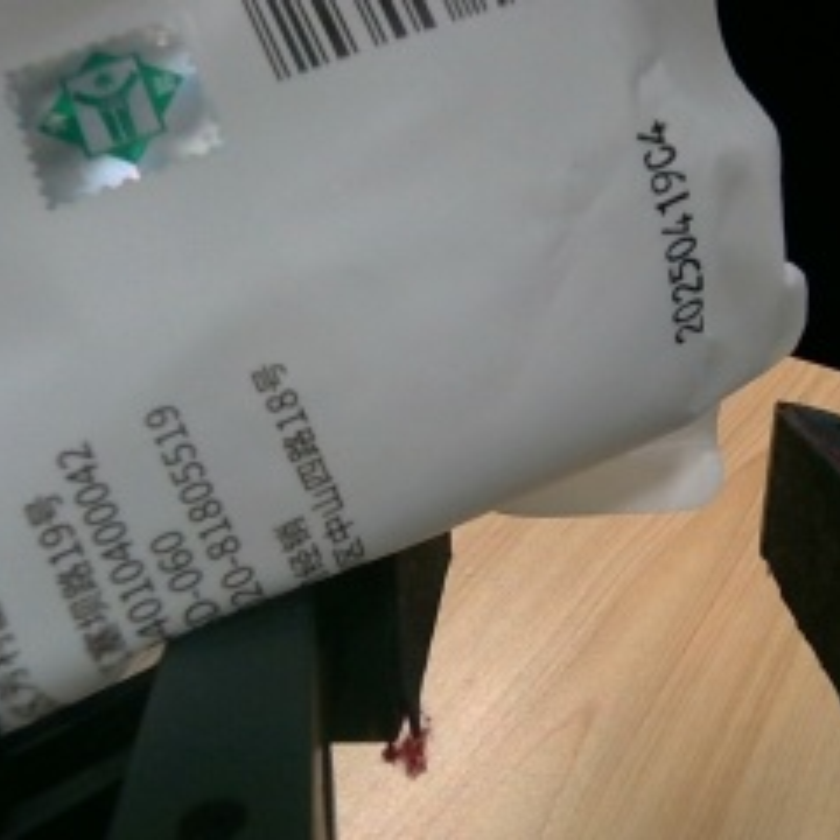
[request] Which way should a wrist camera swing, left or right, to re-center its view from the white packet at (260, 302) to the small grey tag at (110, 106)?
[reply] left
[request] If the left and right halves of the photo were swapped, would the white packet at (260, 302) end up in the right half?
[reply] yes
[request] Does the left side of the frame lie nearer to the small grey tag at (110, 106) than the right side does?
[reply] yes
